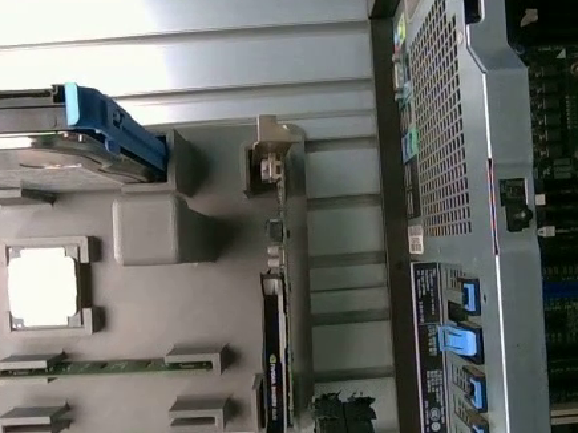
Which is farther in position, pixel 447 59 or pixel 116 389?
pixel 116 389

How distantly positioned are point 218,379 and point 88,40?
249 mm

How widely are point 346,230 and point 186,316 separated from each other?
4.87 inches

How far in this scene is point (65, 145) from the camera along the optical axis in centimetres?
22.5

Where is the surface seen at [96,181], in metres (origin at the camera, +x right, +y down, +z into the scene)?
(-0.110, -0.020, 0.308)

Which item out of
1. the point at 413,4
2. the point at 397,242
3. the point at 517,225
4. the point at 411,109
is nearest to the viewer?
the point at 517,225

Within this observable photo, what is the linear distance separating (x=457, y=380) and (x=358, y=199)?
136mm

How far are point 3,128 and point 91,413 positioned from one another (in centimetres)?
22.0

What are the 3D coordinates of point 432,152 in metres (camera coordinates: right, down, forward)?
(0.075, -0.033, 0.273)

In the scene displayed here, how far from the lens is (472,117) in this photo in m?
0.208

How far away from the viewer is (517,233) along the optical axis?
19.0 centimetres

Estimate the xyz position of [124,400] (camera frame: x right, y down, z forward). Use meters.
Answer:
(-0.112, 0.126, 0.351)

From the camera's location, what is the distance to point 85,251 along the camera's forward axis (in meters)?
0.347

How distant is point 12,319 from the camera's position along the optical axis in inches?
13.54

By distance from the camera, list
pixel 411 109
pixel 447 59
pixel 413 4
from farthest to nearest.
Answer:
pixel 411 109
pixel 413 4
pixel 447 59

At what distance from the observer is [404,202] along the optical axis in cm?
34.3

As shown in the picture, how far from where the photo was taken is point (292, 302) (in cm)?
35.3

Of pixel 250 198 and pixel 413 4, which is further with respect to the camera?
pixel 250 198

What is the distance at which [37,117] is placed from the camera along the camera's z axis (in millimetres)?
213

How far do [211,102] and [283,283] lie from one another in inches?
5.98

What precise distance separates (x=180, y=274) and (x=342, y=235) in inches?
4.47

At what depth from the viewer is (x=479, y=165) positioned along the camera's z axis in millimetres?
203

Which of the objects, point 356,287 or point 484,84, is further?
point 356,287
